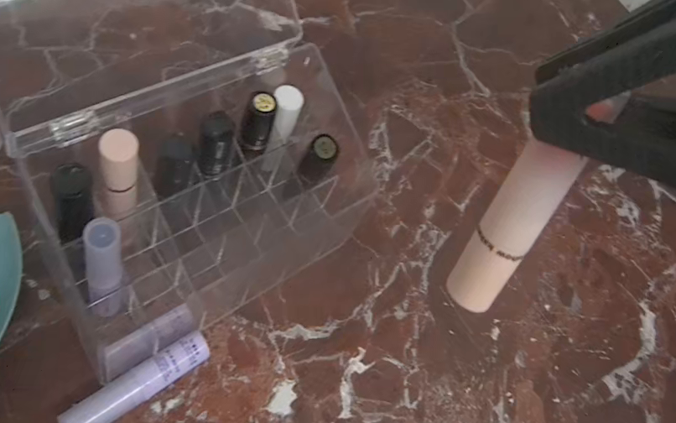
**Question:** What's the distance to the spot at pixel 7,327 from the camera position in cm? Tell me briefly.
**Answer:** Around 30.6cm.

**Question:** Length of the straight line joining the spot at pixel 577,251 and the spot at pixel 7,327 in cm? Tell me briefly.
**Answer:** roughly 40.5cm

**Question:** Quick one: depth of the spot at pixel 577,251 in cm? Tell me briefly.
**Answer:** Estimated at 46.6cm.

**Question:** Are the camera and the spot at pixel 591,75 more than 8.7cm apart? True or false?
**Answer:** True.

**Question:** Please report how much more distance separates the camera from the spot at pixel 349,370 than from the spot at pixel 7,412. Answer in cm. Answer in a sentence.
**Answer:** The spot at pixel 349,370 is farther by 7.0cm.

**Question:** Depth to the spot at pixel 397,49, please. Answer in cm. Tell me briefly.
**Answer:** 51.1cm from the camera.

